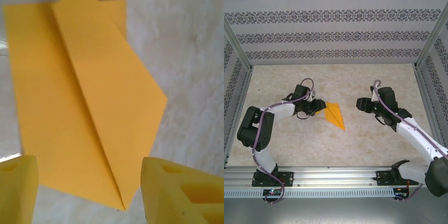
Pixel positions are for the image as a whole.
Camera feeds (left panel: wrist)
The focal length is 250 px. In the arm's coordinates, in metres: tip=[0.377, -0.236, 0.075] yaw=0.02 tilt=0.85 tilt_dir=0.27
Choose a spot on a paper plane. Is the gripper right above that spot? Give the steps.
Paper plane: at (79, 112)
Going straight down, the gripper lands at: (7, 122)
Gap right in the image ≈ 0.051 m
Gap up in the image ≈ -0.009 m, ignoring height (the point only appears above the landing spot because of the viewpoint)
Image right, in the arm's axes = (cos(yaw), sin(yaw)) = (cos(0.02), sin(0.02)) = (1.000, 0.020)
Image up, in the arm's axes = (-sin(yaw), cos(yaw)) = (-0.020, 1.000)
Move = gap right × image right + gap up × image up = 0.051 × (1.000, 0.020) + (-0.009) × (-0.020, 1.000) = (0.051, -0.008) m
Target = tip + move = (0.377, -0.236) + (0.051, -0.008) = (0.428, -0.244) m
Length of the move = √(0.051² + (-0.008)²) = 0.052 m
Lined up (within 0.02 m)? 0.052 ≥ 0.02, so no
